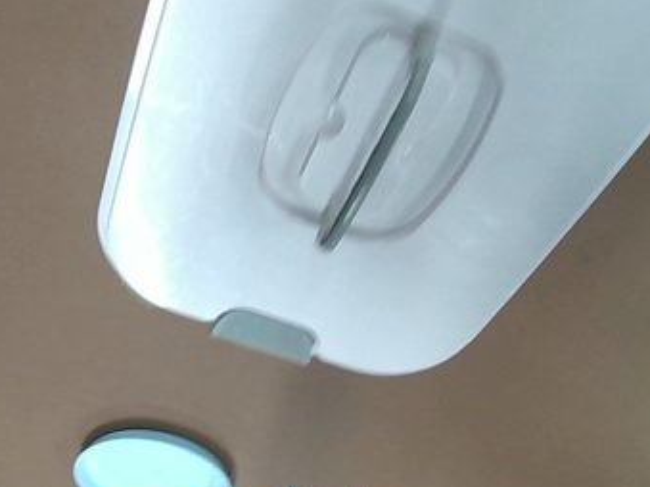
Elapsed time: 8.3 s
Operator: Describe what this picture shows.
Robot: A white container with a grey handle and a grey latch sits on a brown surface, with a light blue round object partly in view at the lower left.
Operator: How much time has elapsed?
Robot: 8.3 seconds have elapsed.
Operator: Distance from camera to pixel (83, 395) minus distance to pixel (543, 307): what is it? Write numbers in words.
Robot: twelve centimetres
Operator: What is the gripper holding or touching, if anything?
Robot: No gripper fingers are visible, and nothing can be seen being held.
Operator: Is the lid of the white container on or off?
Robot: The lid is on.
